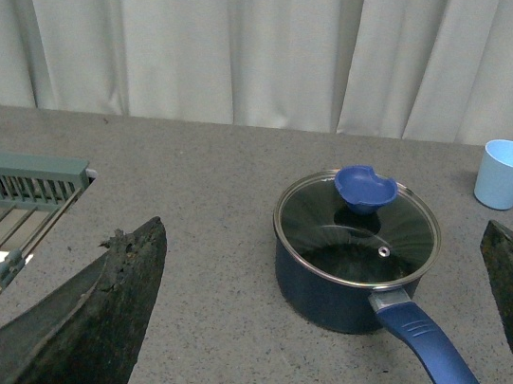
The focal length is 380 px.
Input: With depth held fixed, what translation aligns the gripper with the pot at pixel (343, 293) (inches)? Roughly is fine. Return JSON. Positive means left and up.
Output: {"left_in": -2, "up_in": -8}
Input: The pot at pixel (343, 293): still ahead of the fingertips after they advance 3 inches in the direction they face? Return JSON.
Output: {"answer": true}
